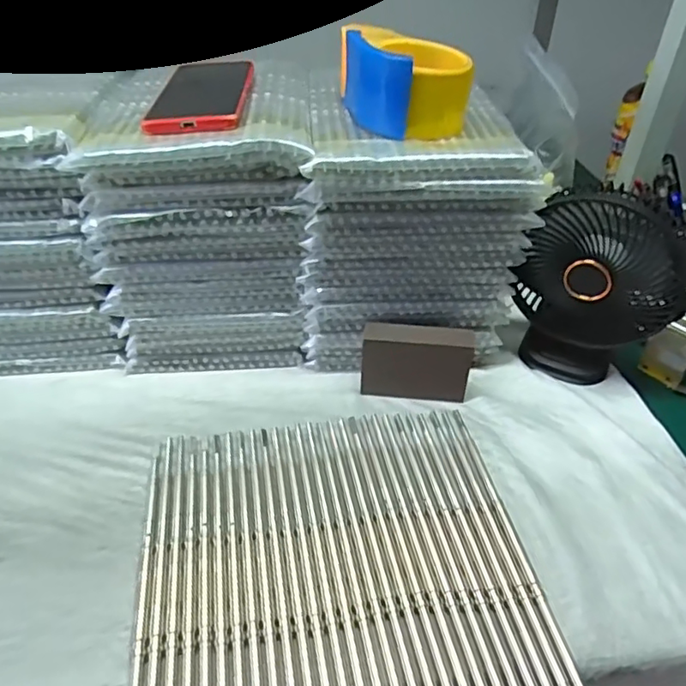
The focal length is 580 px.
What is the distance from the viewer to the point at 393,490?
1.496ft

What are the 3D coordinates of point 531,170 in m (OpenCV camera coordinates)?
(0.145, -0.133, 0.443)

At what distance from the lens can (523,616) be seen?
0.374m

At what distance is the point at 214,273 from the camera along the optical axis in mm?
513

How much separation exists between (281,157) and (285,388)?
218 millimetres

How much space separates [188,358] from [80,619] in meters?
0.257

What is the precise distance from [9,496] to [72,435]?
0.070 meters

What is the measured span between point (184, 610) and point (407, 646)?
0.144m

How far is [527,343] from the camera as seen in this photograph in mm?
597

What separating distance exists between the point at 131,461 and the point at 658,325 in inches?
18.29

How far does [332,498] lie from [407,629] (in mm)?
114

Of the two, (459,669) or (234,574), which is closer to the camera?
(459,669)

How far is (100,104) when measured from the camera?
1.732ft

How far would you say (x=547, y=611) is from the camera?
14.86 inches

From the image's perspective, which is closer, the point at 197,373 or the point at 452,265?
the point at 452,265

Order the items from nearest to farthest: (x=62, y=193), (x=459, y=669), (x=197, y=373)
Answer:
(x=459, y=669)
(x=62, y=193)
(x=197, y=373)

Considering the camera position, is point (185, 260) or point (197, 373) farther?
point (197, 373)

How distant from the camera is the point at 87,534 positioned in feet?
1.374

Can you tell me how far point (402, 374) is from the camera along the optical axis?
1.736ft

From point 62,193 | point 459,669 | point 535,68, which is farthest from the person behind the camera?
point 535,68

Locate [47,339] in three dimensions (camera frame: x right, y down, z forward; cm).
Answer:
(-28.2, -0.3, 55.1)

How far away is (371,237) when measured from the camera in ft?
1.573

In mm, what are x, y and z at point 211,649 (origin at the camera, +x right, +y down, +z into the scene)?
(-80, 187, 352)
